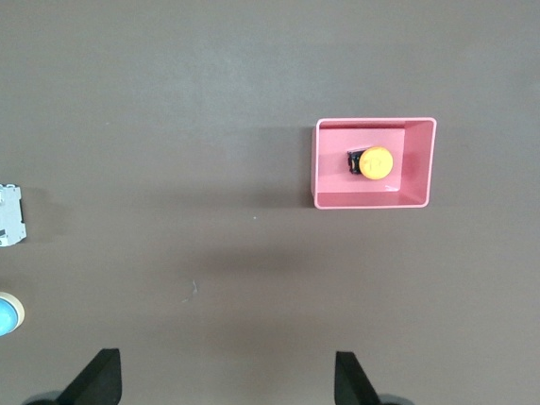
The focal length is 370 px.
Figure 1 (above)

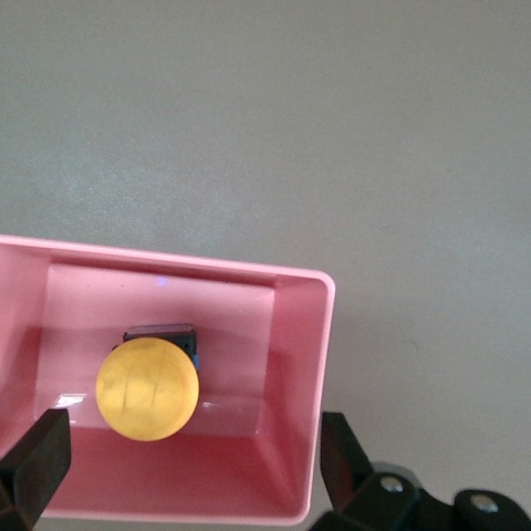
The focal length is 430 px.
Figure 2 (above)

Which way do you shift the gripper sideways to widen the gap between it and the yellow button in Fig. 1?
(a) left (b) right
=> a
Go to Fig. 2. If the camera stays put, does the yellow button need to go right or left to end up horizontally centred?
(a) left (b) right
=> b
